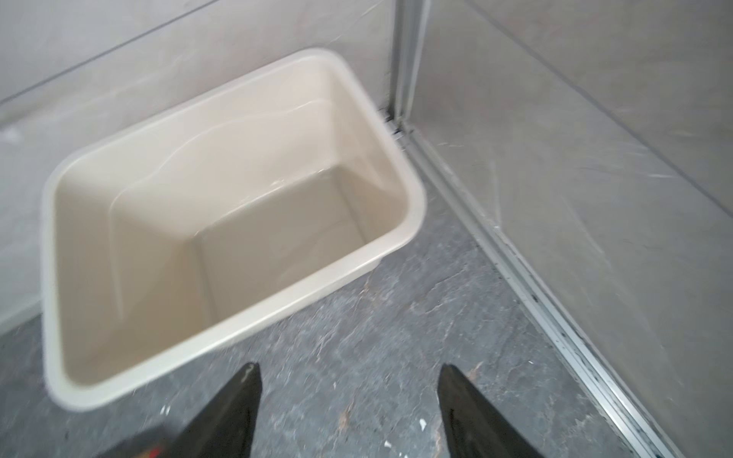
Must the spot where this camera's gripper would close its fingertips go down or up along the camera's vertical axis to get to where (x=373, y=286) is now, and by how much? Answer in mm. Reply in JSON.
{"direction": "down", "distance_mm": 24}

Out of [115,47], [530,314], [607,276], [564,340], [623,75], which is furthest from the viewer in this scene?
[564,340]

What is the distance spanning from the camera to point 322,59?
27.8cm

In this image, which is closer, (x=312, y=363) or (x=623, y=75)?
(x=623, y=75)

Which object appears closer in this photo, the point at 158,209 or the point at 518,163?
the point at 518,163

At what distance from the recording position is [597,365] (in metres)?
0.35

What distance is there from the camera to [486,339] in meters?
0.33

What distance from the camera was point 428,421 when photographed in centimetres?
30.3

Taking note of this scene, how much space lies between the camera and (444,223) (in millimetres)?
382

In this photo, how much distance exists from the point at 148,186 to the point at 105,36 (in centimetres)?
15.3

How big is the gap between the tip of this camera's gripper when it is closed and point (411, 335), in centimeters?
26.4

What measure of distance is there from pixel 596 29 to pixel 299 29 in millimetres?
279

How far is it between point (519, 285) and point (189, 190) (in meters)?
0.50

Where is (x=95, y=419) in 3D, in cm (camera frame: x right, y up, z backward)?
(-33.5, -23.1, -33.3)

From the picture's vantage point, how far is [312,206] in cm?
40.9

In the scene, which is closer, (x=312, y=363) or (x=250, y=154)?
(x=312, y=363)

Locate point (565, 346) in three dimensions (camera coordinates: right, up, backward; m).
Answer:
(0.275, -0.141, -0.331)

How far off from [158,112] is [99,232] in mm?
137

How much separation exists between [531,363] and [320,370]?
262mm

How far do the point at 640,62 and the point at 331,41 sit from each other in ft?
0.97

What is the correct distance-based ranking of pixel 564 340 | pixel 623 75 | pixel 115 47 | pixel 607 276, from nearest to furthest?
pixel 623 75 < pixel 115 47 < pixel 607 276 < pixel 564 340

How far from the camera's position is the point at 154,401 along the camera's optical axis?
33.4cm

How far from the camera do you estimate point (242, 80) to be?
10.87 inches

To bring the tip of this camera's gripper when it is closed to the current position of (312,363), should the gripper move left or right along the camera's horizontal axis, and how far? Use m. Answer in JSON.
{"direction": "left", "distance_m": 0.053}

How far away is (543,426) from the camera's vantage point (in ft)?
0.96

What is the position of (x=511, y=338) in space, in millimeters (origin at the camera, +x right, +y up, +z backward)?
(200, -129, -324)

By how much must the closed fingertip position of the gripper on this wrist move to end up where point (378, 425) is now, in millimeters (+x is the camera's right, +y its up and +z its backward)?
(30, -167, -210)
